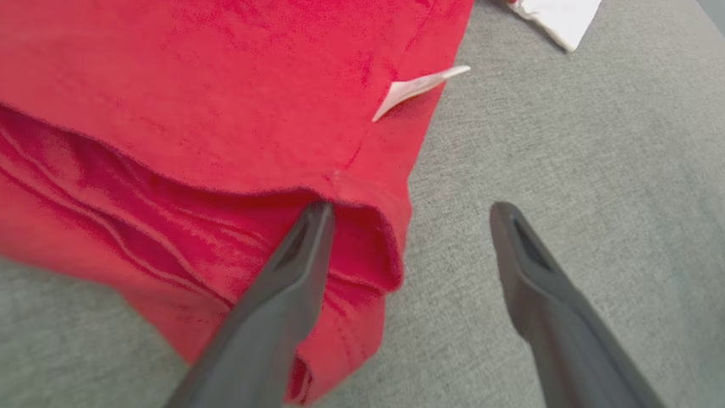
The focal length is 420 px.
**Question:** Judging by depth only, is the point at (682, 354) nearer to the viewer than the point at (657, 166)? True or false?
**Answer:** true

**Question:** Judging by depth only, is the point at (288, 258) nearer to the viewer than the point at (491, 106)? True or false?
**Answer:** true

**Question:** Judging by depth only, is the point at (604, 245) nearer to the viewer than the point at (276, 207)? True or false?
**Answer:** false

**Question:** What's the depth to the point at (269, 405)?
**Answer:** 2.8 in

